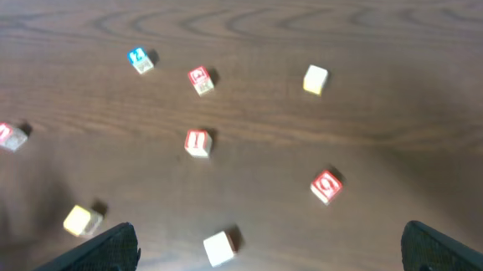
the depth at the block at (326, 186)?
370 millimeters

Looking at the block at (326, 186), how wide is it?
35 millimeters

